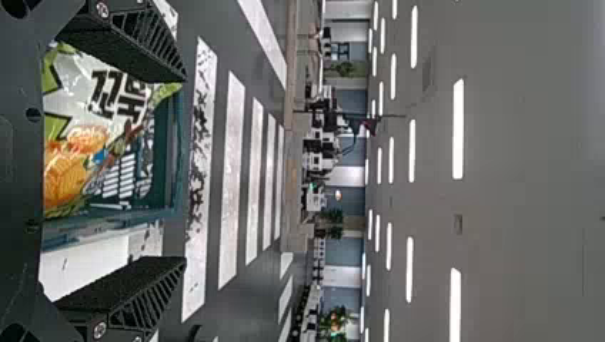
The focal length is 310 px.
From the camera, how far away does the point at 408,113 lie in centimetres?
690.2

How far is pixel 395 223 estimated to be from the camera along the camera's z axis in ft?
25.89

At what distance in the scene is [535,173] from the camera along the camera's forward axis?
8.048 feet

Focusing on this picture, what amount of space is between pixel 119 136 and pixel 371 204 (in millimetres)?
12638

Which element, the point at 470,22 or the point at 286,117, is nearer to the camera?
the point at 470,22

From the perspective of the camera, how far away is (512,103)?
2.82 metres

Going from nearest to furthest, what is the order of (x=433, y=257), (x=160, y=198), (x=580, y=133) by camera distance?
(x=160, y=198) → (x=580, y=133) → (x=433, y=257)

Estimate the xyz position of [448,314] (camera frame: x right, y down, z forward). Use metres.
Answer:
(1.951, 1.938, 4.100)

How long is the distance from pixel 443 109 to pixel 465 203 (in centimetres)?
165.1

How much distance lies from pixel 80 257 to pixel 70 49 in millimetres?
356

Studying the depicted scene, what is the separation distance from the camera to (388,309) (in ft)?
26.63

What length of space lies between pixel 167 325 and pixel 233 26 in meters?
2.83

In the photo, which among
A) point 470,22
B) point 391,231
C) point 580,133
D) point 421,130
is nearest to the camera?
point 580,133

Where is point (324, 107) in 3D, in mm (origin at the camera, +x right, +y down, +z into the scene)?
(643, -1819, 9072)

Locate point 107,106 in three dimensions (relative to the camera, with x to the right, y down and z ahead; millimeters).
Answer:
(-193, -63, 304)

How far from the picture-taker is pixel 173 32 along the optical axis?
2095mm

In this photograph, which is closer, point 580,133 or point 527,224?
point 580,133

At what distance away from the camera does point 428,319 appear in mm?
4941

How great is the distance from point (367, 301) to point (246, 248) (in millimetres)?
9623

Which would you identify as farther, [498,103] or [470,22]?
[470,22]

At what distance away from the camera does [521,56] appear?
272.7 centimetres

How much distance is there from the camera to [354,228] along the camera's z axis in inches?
561.74

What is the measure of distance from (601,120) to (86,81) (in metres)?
2.58
